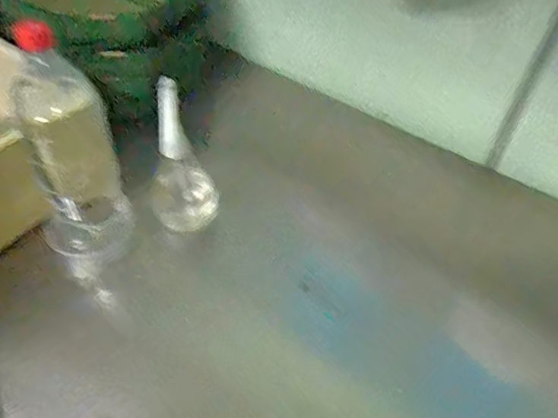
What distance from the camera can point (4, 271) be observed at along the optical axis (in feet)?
2.148

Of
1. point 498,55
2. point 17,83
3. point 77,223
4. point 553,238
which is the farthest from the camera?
point 553,238

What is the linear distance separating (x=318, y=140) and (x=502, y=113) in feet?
0.951

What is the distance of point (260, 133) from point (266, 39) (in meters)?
0.188

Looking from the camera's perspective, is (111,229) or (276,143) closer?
(111,229)

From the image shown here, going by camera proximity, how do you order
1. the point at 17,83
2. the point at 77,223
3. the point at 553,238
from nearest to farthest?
the point at 17,83
the point at 77,223
the point at 553,238

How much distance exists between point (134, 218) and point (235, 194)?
14.9 centimetres

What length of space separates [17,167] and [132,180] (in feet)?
0.471

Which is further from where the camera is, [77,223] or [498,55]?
[498,55]

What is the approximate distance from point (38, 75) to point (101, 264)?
0.880 ft

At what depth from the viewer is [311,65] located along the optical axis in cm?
86.6

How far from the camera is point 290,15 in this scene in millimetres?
810

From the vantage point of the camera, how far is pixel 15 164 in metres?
0.627

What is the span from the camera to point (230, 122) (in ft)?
2.321

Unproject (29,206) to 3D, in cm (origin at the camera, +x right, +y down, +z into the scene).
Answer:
(-36.1, -0.4, 71.3)

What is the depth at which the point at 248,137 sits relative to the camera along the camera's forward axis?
72.5cm

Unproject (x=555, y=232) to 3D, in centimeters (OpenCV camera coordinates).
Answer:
(45.9, 3.9, 82.1)

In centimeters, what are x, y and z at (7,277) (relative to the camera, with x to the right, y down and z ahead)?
(-35.6, 8.9, 64.8)

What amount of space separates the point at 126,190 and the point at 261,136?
0.695 ft

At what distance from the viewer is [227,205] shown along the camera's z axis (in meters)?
0.735

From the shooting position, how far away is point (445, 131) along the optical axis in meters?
0.826

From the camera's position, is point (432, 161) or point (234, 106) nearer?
point (234, 106)

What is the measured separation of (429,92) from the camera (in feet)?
2.685
